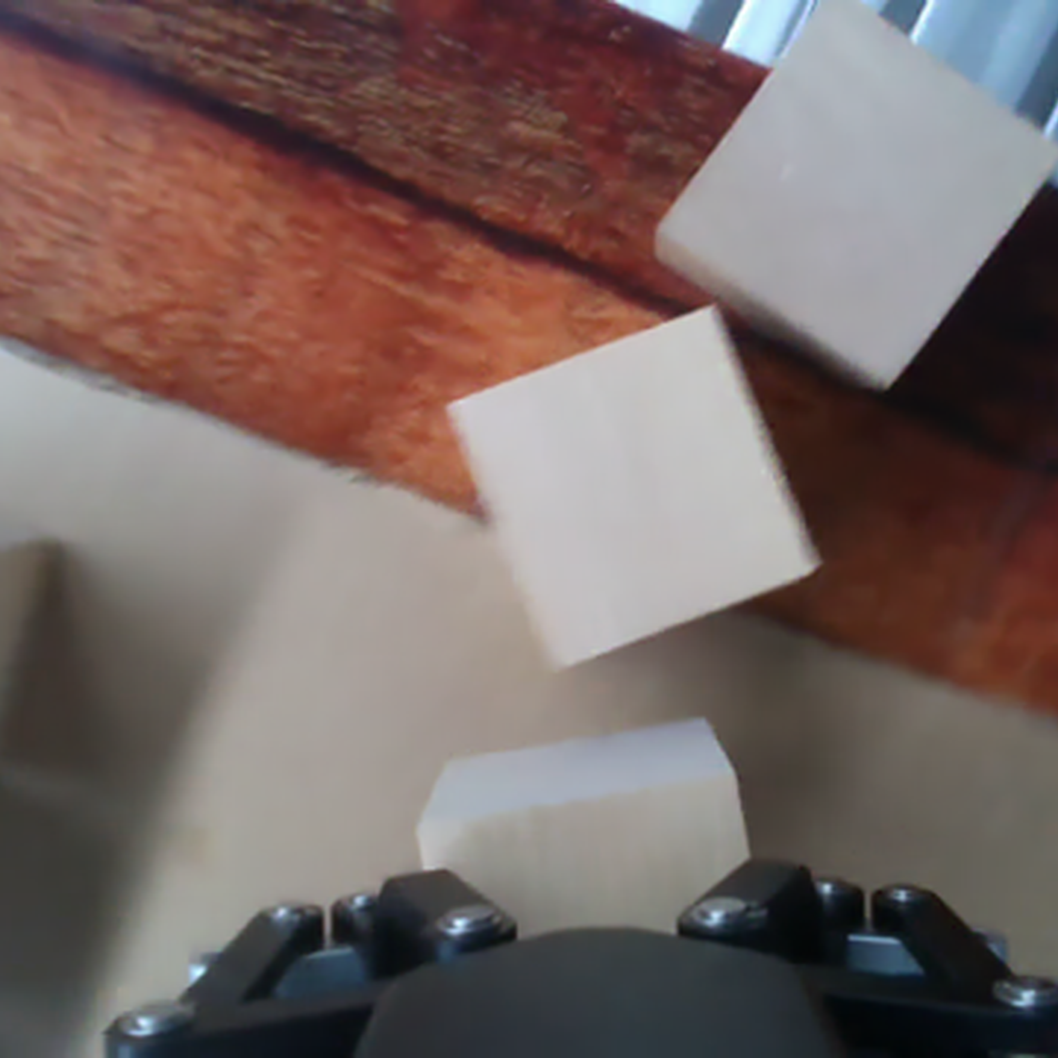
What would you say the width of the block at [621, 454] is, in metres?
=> 0.059 m
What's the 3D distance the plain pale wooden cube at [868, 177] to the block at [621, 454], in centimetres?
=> 7.5 cm
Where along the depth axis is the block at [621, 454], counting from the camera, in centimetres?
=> 27.5 cm
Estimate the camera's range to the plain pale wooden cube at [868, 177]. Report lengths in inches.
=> 10.6 in
